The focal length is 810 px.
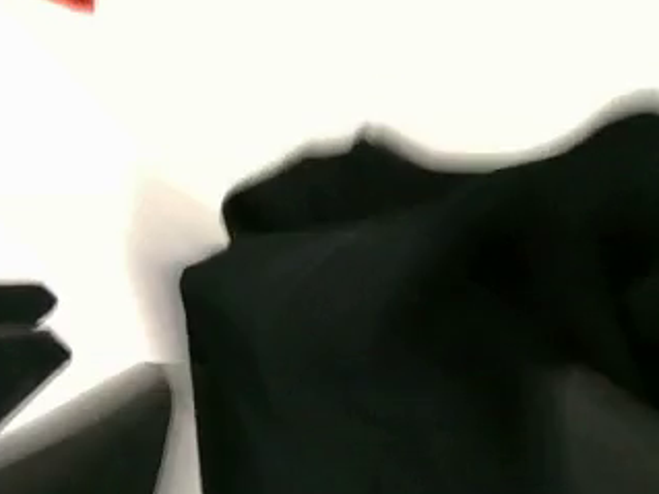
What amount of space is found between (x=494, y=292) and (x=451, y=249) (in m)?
0.017

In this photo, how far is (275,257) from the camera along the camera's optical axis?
29.1 cm

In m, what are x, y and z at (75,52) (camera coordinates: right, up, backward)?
(-0.150, 0.115, -0.500)

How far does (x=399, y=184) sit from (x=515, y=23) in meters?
0.068

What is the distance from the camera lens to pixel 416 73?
280mm

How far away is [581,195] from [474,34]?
0.081m

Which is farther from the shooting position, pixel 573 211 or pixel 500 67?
pixel 500 67

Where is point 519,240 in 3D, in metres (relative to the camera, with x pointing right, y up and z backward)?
(0.051, 0.002, -0.213)

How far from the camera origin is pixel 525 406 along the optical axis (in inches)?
8.66

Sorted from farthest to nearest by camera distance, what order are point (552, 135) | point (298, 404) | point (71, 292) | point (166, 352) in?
point (71, 292) > point (166, 352) > point (298, 404) > point (552, 135)

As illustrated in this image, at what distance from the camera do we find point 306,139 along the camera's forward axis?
0.332 m

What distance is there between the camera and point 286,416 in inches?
11.40

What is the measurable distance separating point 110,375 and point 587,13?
0.384 m

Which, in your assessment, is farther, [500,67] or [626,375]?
[500,67]

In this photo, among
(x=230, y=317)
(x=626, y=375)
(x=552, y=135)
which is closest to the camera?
(x=626, y=375)

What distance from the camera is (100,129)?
484mm

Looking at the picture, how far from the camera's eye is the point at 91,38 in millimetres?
480

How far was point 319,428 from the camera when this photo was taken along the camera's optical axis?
0.908 ft

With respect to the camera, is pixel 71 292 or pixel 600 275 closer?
pixel 600 275

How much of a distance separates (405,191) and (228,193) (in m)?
0.114

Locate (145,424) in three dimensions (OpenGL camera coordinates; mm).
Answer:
(-30, -29, -135)

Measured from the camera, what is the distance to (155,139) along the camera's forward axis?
0.432 metres

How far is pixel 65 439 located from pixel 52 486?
10 mm
